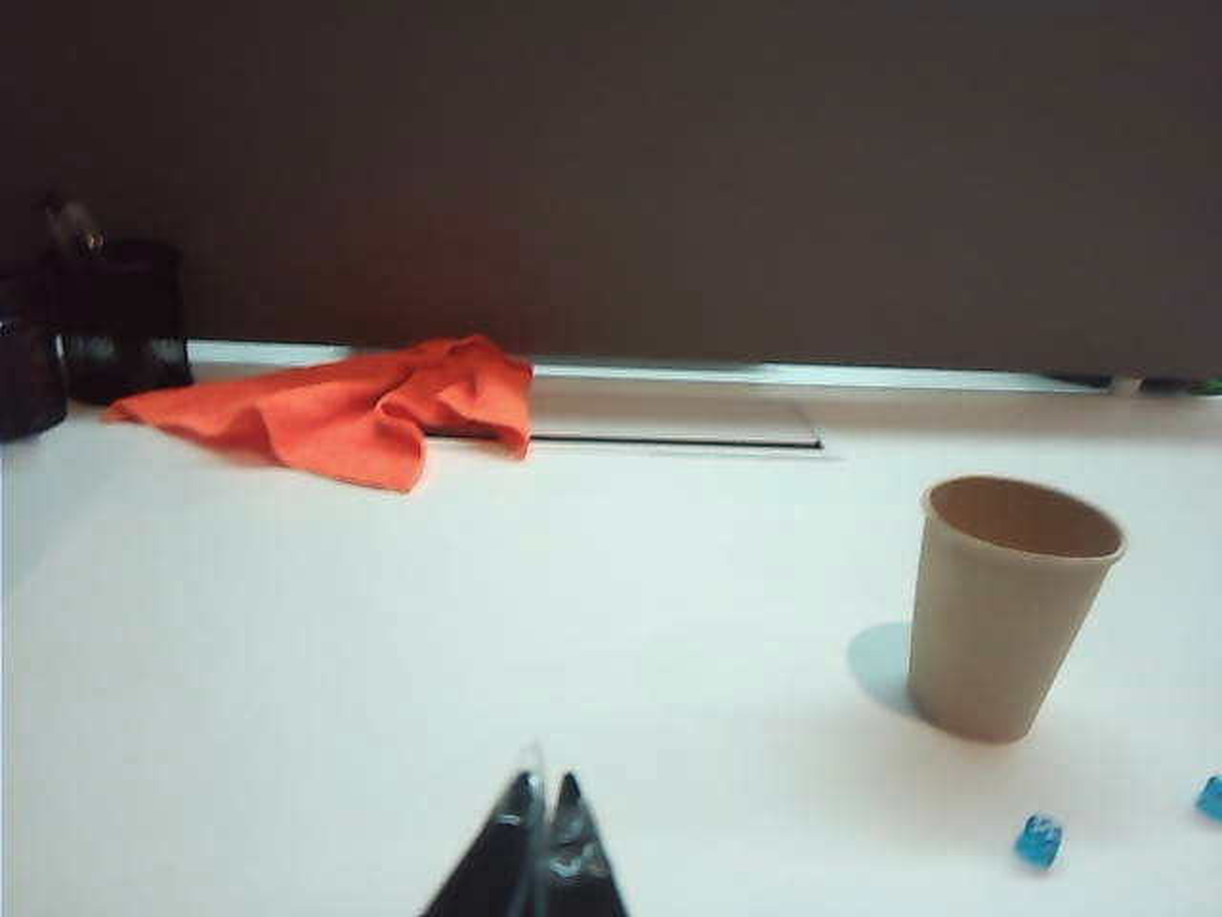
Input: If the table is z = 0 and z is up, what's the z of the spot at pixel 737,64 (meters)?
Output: roughly 0.247 meters
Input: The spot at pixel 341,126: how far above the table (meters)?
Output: roughly 0.189 meters
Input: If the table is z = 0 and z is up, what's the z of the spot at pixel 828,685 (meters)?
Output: roughly 0.000 meters
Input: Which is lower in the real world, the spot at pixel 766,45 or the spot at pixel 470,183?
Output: the spot at pixel 470,183
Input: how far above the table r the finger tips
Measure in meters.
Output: roughly 0.173 meters
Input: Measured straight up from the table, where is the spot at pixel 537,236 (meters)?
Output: roughly 0.119 meters
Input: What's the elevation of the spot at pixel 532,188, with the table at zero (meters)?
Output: roughly 0.154 meters
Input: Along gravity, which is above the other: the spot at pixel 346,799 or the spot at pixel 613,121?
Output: the spot at pixel 613,121
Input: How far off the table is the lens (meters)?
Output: roughly 0.248 meters
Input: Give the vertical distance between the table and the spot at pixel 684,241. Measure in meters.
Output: roughly 0.121 meters
